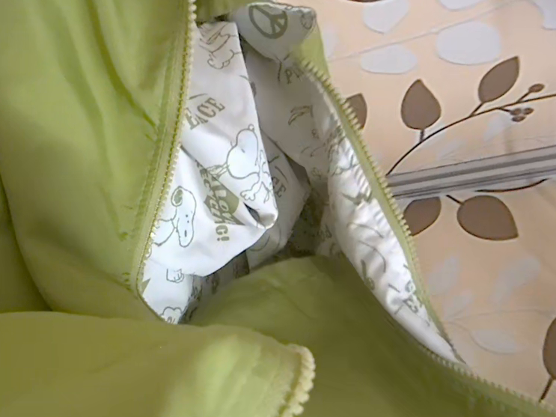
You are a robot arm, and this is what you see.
the surface at (92,138) to the surface at (419,227) straight line: 31.4 inches
the surface at (498,296) distance from viewpoint: 34.2 inches
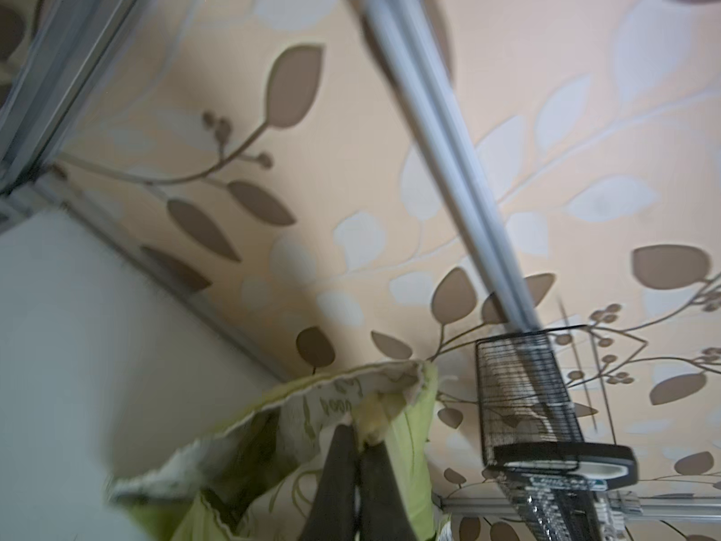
the surface at (187,338) to the surface at (50,257) straight line: 6.9 inches
the surface at (445,272) distance from viewpoint: 15.1 inches
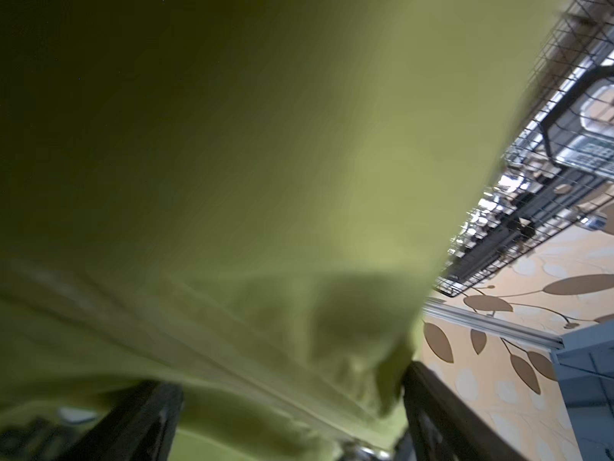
the surface at (501,169) to the surface at (141,418) straight line: 14.1 inches
the surface at (568,116) distance from viewpoint: 9.6 inches
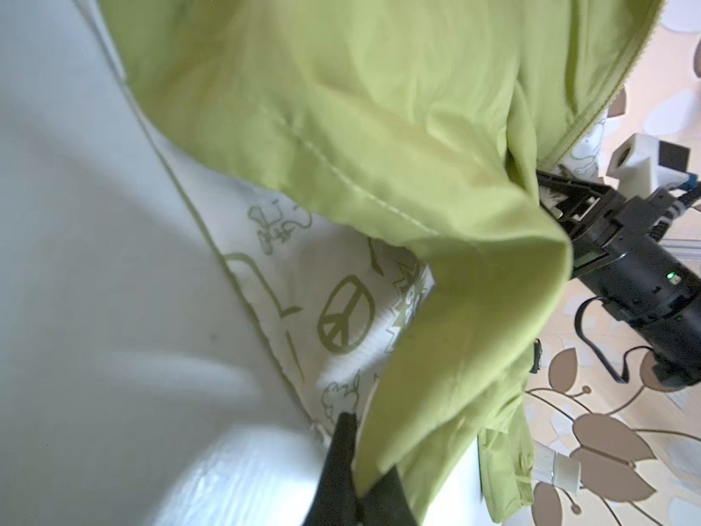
the green zipper teeth seen at (612,97) to the surface at (239,262) straight line: 10.6 inches
the green zipper teeth seen at (612,97) distance from viewpoint: 7.9 inches
